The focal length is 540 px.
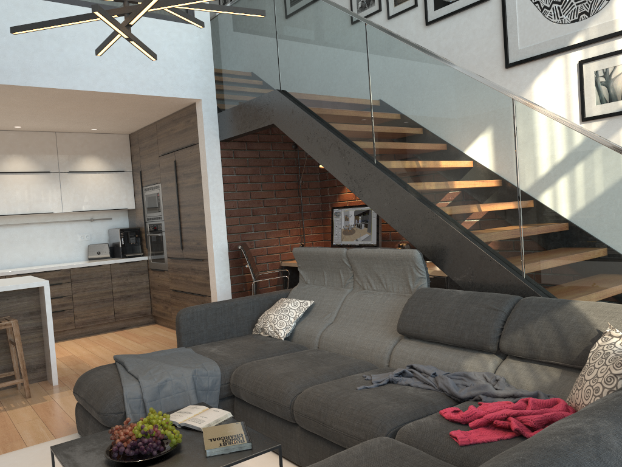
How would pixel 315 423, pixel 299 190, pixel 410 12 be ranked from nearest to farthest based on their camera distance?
pixel 315 423 → pixel 410 12 → pixel 299 190

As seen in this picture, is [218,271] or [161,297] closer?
[218,271]

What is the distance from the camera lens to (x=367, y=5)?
517 centimetres

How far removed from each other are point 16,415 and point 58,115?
303 centimetres

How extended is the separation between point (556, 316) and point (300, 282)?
2145mm

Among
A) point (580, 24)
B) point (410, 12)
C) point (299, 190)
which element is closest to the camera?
point (580, 24)

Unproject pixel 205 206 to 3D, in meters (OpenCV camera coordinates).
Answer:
(-1.03, -0.26, 5.27)

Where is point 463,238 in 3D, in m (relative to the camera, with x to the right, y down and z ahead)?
(0.86, 0.03, 3.06)

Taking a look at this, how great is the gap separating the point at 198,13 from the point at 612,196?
163 inches

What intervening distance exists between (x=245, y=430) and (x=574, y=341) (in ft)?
4.62

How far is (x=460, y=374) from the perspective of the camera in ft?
8.29

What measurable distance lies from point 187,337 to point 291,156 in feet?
8.85

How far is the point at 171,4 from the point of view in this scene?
6.90 feet

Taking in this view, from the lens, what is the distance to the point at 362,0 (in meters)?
5.22

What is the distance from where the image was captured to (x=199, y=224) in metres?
5.42

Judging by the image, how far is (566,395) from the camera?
2192 mm

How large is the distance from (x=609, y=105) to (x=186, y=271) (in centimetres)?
417

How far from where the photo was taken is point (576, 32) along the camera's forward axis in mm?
3627

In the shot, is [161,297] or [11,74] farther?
[161,297]

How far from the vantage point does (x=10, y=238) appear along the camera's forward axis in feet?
20.6

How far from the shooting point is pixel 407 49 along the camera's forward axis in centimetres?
333

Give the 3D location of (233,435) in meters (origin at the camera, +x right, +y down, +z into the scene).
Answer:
(-0.31, 0.81, 2.16)
